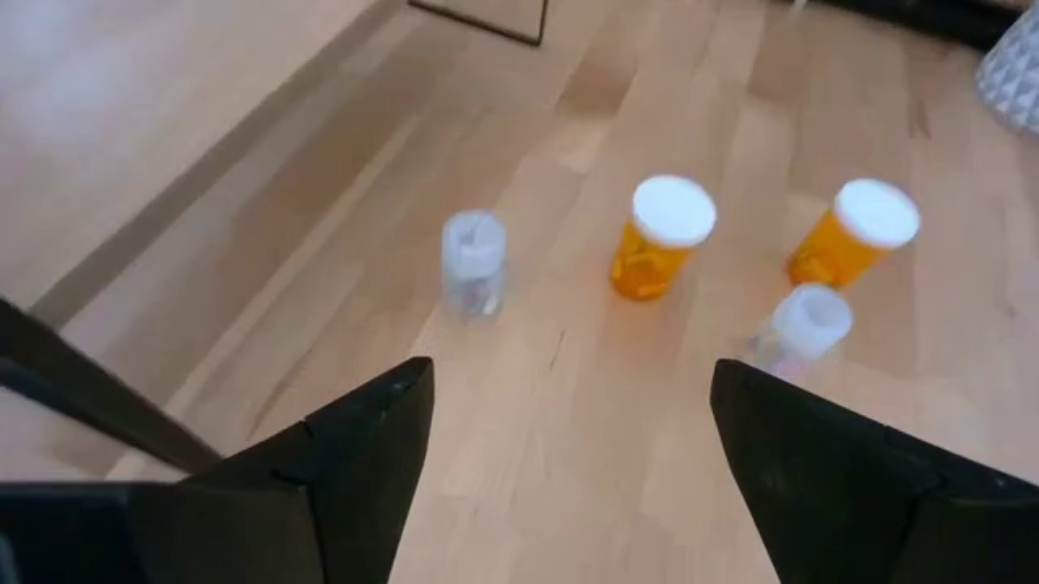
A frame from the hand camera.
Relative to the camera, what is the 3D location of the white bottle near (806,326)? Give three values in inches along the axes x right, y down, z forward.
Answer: (5.6, 0.6, 10.3)
